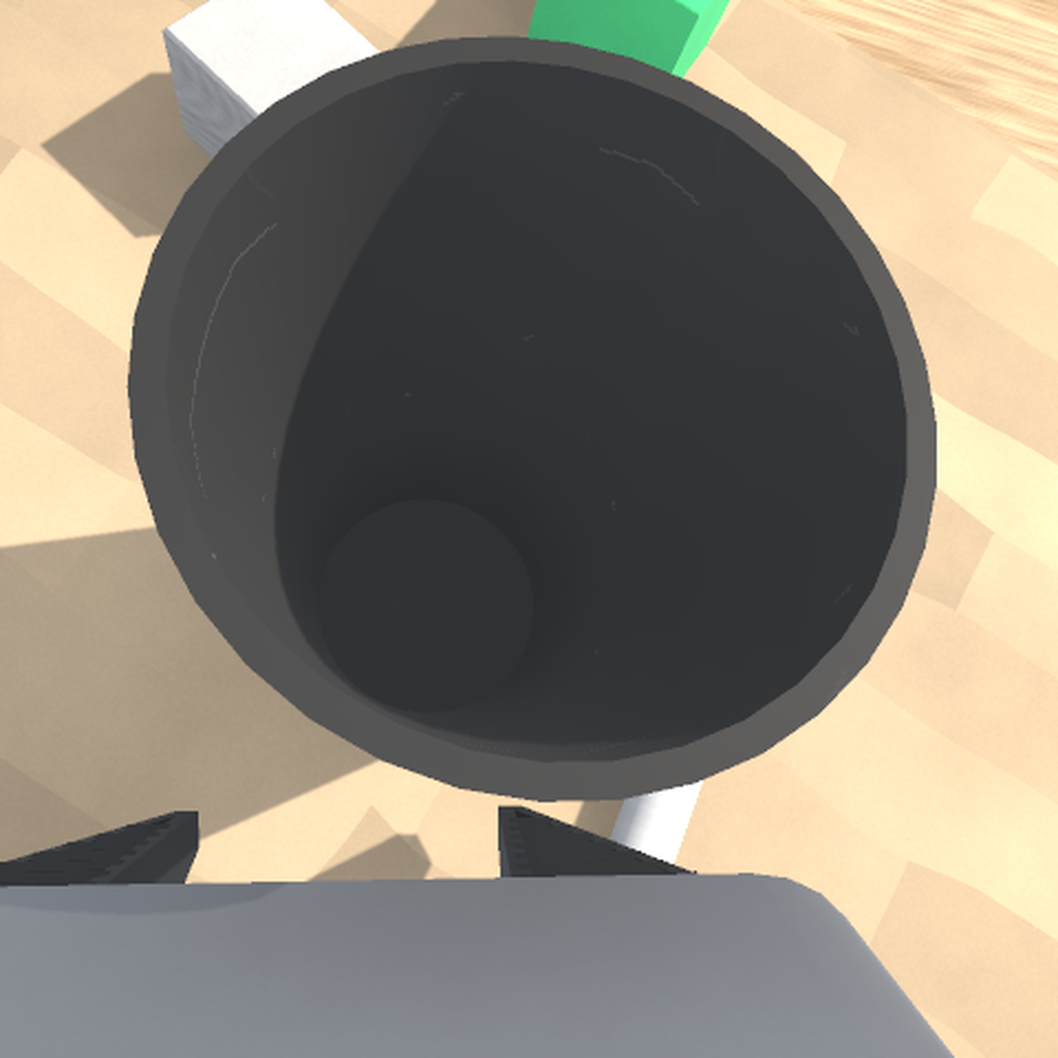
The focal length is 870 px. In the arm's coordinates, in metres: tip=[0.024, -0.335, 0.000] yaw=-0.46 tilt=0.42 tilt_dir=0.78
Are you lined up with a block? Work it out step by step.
Block: pixel (252, 60)
Spot straight below the gripper: (347, 822)
Error right in the image ≈ -0.023 m
Error up in the image ≈ 0.152 m
Image right, in the arm's axes = (cos(yaw), sin(yaw)) = (cos(-0.46), sin(-0.46)) = (0.896, -0.444)
Image up, in the arm's axes = (-sin(yaw), cos(yaw)) = (0.444, 0.896)
Move = error right * image right + error up * image up = -0.023 * (0.896, -0.444) + 0.152 * (0.444, 0.896) = (0.047, 0.146) m
Target = tip + move = (0.024, -0.335) + (0.047, 0.146) = (0.071, -0.189) m
Distance to move = sqrt(0.047^2 + 0.146^2) = 0.153 m
Lined up (within 0.02 m)? 0.153 >= 0.02, so no
